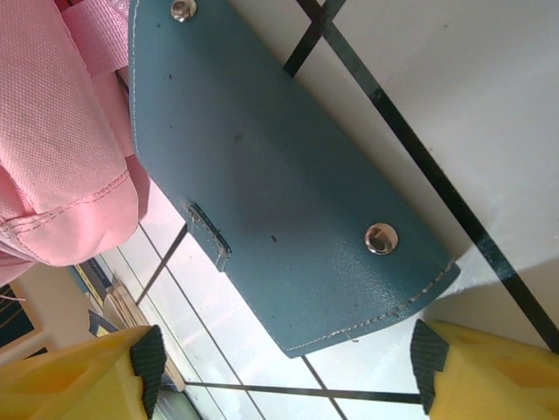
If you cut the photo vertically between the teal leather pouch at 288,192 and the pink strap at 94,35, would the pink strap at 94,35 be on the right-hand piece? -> No
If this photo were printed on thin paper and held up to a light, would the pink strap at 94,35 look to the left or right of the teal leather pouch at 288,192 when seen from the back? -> Right
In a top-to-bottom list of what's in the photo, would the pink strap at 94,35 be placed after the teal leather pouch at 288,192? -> No
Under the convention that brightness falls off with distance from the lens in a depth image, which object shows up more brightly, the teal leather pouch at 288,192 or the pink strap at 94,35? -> The teal leather pouch
